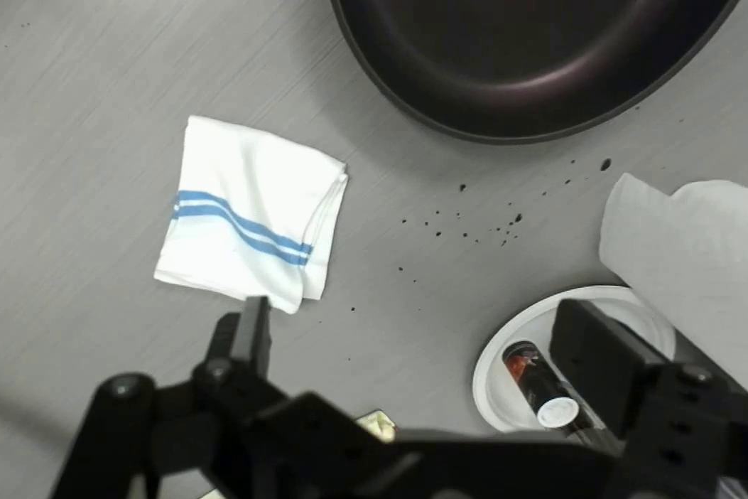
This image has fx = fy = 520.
With the gripper camera view in mind, would the towel near (244,227) be wider than 9 cm?
Answer:
yes
camera fixed. does the pan near (518,78) move left or right to get centred horizontally?
Answer:
left
The towel near (244,227) won't move. To reach it, does the pan near (518,78) go up or down in the image?
Answer:
down
Which side of the image would the towel near (244,227) move toward on its way to the pan near (518,78), the left or the right?
Answer:
right
